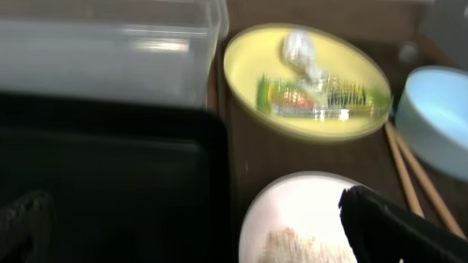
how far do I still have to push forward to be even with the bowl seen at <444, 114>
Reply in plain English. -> 22.2 centimeters along the approach axis.
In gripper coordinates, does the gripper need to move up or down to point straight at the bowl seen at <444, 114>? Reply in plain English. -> It's down in the gripper's frame.
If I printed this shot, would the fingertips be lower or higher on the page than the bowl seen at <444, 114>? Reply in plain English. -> In the shot, the fingertips appear lower than the bowl seen at <444, 114>.
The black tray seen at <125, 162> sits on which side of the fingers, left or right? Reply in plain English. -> The answer is left.
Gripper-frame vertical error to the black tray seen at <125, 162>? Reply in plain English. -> Go 9.3 centimeters down.
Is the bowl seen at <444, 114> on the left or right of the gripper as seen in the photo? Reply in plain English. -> The answer is right.
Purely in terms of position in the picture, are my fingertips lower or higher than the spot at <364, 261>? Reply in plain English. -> The fingertips are higher in the picture.
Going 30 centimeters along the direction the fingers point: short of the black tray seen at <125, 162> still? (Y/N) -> N
